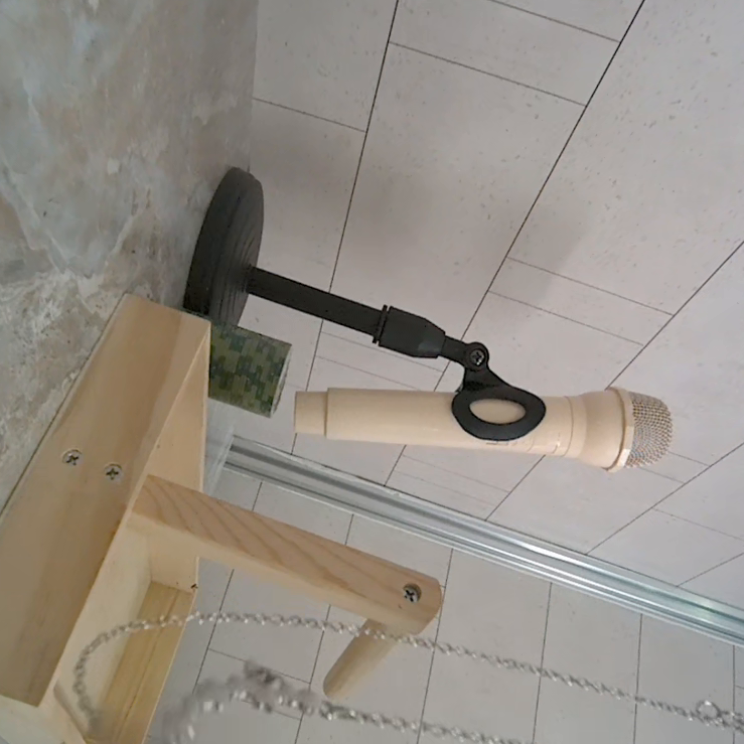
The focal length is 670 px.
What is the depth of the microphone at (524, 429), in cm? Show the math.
Physical size: about 22.6 cm
Opposite edges: (295, 429), (672, 429)
Apparent size = 672 - 295 = 377 px
Depth = focal length * physical size / apparent size = 670 * 22.6 / 377 = 40.2 cm
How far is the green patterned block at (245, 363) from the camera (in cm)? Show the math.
Physical size: about 3.7 cm
Opposite edges: (235, 405), (253, 331)
Apparent size = sqrt((253 - 235)^2 + (405 - 331)^2) = 76 px
Depth = focal length * physical size / apparent size = 670 * 3.7 / 76 = 32.6 cm
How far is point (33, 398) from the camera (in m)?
0.218
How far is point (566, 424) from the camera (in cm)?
40.6
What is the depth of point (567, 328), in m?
0.537
